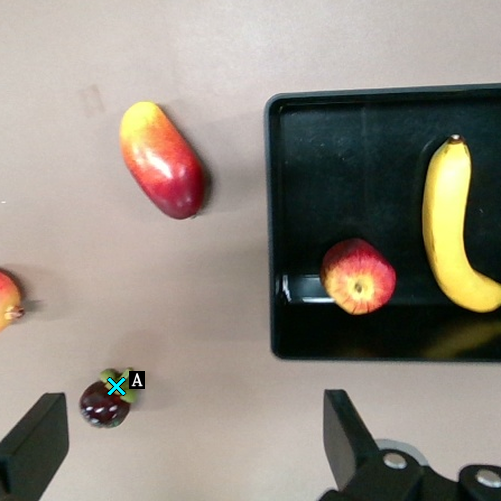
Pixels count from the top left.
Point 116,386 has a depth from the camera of 531 millimeters.
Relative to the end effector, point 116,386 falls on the left.
